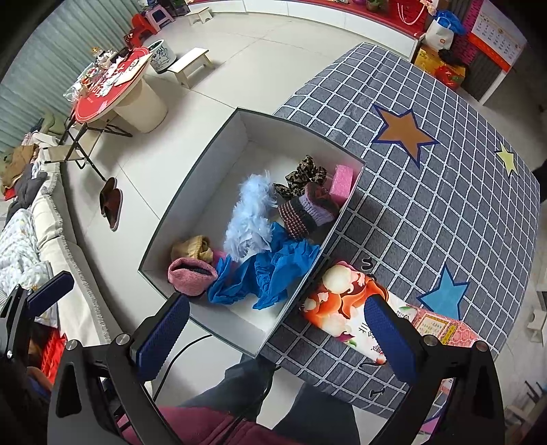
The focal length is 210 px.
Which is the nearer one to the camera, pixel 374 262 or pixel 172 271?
pixel 172 271

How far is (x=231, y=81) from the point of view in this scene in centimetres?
107.8

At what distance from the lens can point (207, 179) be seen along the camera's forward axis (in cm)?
30.7

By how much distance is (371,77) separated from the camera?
13.88 inches

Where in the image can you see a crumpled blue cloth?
[270,273]

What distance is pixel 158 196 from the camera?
101.4cm

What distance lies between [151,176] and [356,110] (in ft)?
3.694

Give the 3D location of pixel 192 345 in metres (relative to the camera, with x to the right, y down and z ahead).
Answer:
(-0.410, 0.553, 0.884)

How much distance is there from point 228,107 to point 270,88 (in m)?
0.272

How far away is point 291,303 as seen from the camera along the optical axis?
22.6 cm

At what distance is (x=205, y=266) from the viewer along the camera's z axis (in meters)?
0.272

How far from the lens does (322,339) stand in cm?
29.8

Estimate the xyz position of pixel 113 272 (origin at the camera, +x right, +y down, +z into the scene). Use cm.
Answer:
(-99.9, 23.5, 100.4)

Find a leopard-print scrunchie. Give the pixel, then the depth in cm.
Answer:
(302,176), 30.0 cm

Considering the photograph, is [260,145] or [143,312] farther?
[143,312]

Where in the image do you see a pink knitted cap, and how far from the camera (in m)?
(191, 276), 0.251 m

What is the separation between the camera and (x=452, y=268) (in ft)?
0.921

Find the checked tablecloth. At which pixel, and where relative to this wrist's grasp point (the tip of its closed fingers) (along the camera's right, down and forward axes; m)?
(444, 191), offset (0.321, -0.117, 0.172)

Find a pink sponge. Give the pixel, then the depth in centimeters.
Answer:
(343, 179), 26.4 centimeters

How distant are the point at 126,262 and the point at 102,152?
102.0cm

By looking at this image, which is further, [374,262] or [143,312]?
[143,312]

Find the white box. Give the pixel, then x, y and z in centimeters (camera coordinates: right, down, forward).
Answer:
(191,191), at (-12.2, -6.1, 28.4)

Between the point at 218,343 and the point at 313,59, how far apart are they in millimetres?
1742
